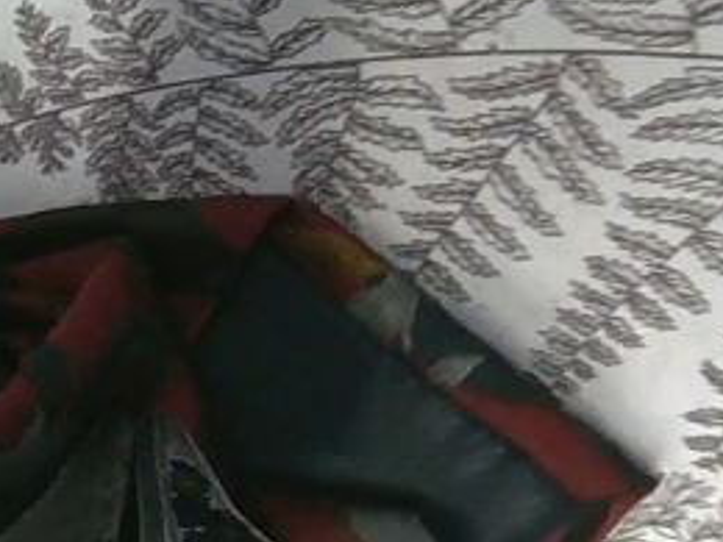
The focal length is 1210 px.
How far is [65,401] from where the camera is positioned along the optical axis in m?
0.128

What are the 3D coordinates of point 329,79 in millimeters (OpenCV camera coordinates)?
(-4, -23, 144)

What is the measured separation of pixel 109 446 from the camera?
12.5cm

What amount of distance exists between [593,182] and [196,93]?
0.048 m

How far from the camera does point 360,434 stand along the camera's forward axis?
5.93 inches

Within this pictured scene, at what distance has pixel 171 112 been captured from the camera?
0.485 ft

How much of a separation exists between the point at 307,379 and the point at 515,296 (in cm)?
2.7

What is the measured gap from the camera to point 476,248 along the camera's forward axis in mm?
148

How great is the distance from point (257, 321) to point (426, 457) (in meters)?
0.027

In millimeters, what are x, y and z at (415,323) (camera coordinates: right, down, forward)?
(6, 6, 150)

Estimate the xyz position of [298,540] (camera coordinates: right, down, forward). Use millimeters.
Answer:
(-8, 33, 150)

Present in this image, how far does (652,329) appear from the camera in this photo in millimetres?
149

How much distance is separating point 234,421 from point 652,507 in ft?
0.173

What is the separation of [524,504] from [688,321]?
0.029 metres

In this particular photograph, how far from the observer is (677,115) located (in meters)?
0.140

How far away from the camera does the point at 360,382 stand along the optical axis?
0.149m

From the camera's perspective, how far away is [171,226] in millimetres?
148
